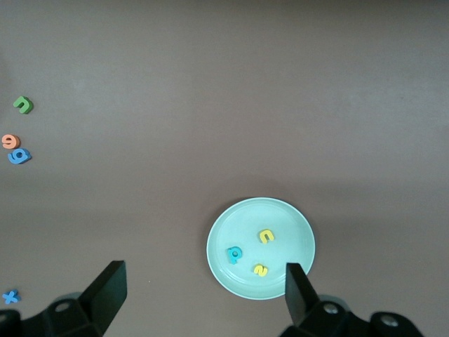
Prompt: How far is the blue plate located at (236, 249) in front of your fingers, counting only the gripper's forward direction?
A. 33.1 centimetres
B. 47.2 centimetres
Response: A. 33.1 centimetres

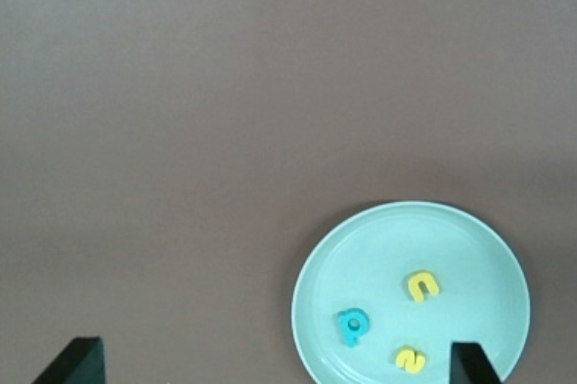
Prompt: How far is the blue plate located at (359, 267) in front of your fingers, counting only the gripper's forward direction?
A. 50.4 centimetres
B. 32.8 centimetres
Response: B. 32.8 centimetres

